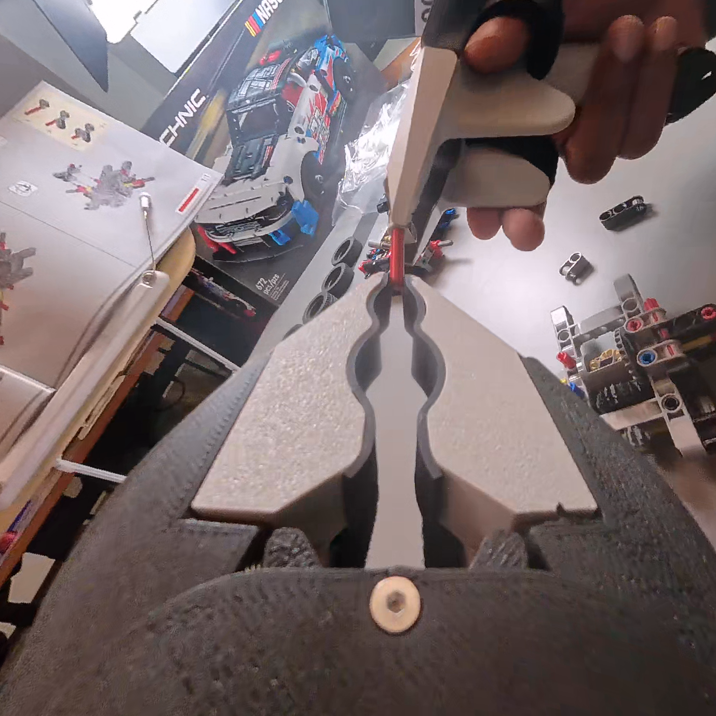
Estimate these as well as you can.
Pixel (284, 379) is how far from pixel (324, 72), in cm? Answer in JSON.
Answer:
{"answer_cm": 62.3}
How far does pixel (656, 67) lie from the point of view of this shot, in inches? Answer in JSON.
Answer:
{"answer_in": 5.7}
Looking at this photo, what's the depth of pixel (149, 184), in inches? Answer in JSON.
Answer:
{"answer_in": 16.6}
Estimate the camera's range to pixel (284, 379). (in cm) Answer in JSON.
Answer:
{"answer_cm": 9.2}
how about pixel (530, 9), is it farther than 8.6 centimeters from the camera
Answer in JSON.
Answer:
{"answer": true}
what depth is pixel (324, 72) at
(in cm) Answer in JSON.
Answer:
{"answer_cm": 56.1}
